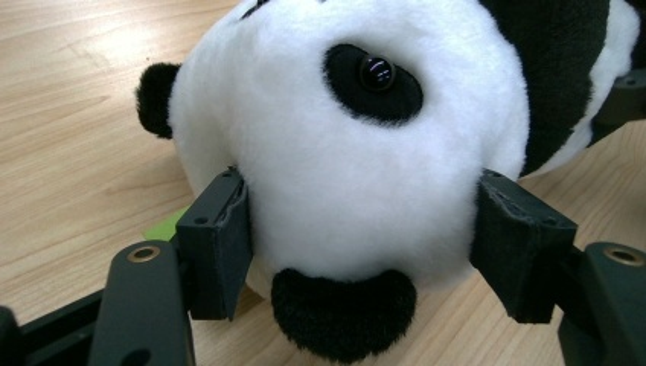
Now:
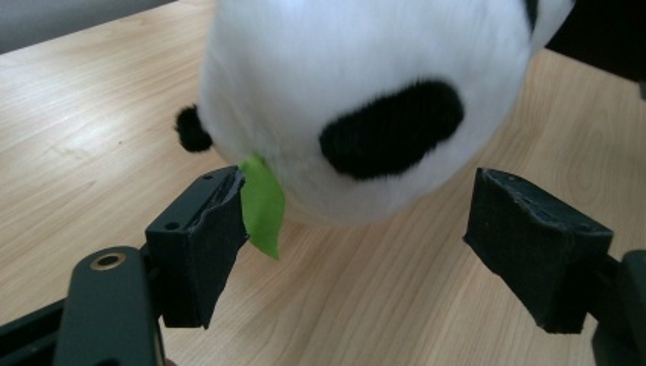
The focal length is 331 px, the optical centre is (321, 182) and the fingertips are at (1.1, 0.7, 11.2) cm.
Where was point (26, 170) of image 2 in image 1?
[34, 64]
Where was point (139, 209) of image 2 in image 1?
[151, 142]
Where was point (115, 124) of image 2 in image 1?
[147, 36]
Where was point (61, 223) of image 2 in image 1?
[58, 136]
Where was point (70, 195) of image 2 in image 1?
[76, 107]
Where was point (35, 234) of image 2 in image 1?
[26, 141]
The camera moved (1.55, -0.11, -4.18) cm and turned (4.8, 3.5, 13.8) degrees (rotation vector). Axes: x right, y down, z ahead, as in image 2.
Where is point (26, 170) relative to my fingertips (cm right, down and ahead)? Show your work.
Same point in image 1: (34, 64)
Lens distortion: small
With the camera's turn undone = (34, 64) rotated by (-4.8, -3.5, -13.8) degrees = (-16, 165)
Disparity in x = -16 - 26 = -42 px
Pixels from centre = -16 - 321 = -337 px
Depth = (focal length * move right - pixels from centre * move ahead) / disparity = (331 * 1.55 - (-337) * (-4.18)) / (-42) = (513.05 - 1408.66) / (-42) = -895.61 / (-42) = 21.3 cm
Right of the camera ~ -19.2 cm
Down from the camera ~ -0.8 cm
Offset = (right, down, depth) - fingertips = (-19.2, -0.8, 21.3) - (1.1, 0.7, 11.2) = (-20.3, -1.5, 10.1) cm
Is that point where the fingertips would close? no
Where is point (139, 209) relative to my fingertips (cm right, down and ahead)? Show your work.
Same point in image 1: (151, 142)
Lens distortion: small
With the camera's turn undone = (151, 142) rotated by (-4.8, -3.5, -13.8) degrees = (124, 214)
Disparity in x = 124 - 139 = -15 px
Pixels from centre = 124 - 321 = -197 px
Depth = (focal length * move right - pixels from centre * move ahead) / disparity = (331 * 1.55 - (-197) * (-4.18)) / (-15) = (513.05 - 823.46) / (-15) = -310.41 / (-15) = 20.7 cm
Right of the camera = (x - centre x) * depth / focal length = (139 - 321) * 20.7 / 331 = -11.4 cm
Down from the camera = (y - centre y) * depth / focal length = (209 - 182) * 20.7 / 331 = 1.7 cm
Offset = (right, down, depth) - fingertips = (-11.4, 1.7, 20.7) - (1.1, 0.7, 11.2) = (-12.5, 1.0, 9.5) cm
Is that point where the fingertips would close? no
